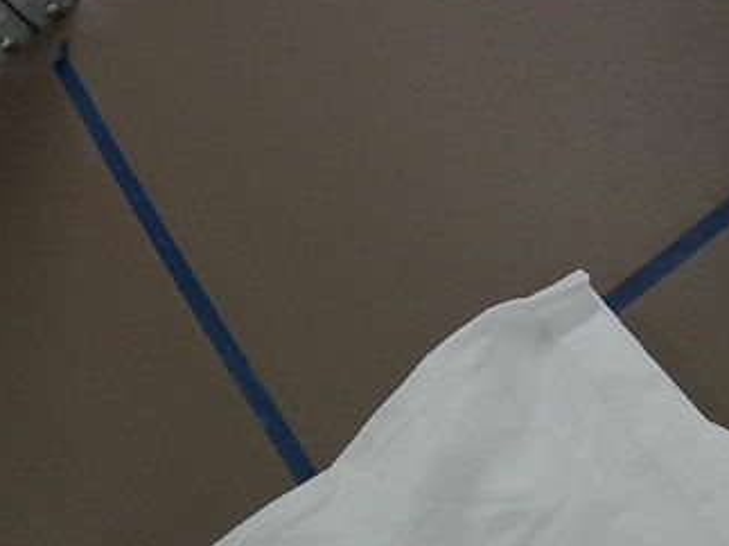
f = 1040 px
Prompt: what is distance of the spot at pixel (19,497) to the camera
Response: 50.8 cm.

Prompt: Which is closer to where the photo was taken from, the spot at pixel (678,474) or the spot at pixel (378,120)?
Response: The spot at pixel (678,474).

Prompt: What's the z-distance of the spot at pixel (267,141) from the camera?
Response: 54.6 cm.

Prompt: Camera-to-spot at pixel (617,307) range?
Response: 41.9 cm.

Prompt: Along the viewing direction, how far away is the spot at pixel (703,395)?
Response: 38.4 cm.

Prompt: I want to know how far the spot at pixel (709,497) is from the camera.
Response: 36.1 cm.

